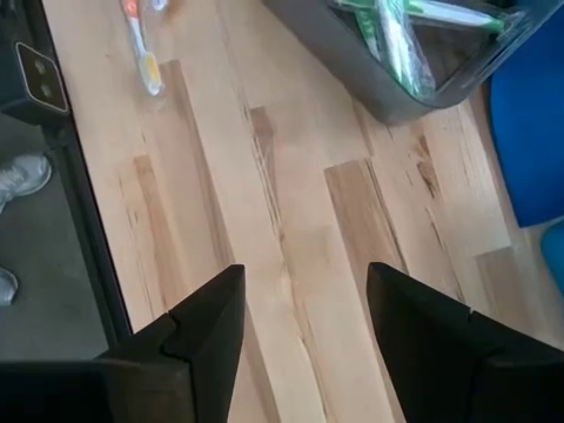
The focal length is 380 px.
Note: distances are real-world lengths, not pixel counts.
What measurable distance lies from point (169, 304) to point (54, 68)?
8.12 inches

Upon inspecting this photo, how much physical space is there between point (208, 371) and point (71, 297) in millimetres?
1243

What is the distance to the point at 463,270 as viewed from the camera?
31.3 cm

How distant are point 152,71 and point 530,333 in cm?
37.0

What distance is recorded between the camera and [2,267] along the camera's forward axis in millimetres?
1122

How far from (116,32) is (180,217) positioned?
162 millimetres

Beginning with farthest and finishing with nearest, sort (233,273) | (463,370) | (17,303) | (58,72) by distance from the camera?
(17,303) > (58,72) > (233,273) > (463,370)

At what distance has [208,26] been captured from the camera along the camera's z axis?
31.1 cm

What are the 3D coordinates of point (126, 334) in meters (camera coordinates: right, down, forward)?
(-0.126, 0.099, 0.306)

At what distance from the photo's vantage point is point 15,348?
111.5 cm

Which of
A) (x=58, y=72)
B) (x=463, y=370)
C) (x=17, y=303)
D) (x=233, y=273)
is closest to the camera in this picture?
(x=463, y=370)

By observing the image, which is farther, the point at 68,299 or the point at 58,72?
the point at 68,299

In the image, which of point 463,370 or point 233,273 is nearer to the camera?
point 463,370

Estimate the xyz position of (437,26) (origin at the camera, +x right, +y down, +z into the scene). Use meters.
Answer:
(0.123, -0.147, 0.302)

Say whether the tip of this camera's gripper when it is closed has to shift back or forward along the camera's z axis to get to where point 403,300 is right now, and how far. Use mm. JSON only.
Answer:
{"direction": "back", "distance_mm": 27}

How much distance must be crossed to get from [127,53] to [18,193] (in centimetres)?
100.0

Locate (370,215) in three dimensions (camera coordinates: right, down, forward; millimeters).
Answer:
(72, 3, 312)

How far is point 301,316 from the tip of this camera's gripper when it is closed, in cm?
21.1

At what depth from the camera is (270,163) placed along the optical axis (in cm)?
31.1

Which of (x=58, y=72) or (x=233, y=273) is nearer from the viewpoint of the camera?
(x=233, y=273)

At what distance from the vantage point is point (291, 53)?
1.025 feet

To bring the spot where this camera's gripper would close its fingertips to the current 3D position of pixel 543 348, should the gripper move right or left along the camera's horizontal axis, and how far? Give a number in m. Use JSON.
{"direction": "right", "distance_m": 0.033}

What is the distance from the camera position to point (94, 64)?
30.8cm

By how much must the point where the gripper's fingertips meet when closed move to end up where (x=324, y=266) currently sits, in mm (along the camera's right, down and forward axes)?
(26, 26, 201)

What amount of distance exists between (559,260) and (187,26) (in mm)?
347

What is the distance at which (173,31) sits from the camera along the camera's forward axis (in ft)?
1.019

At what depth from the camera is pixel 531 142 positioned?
0.312 m
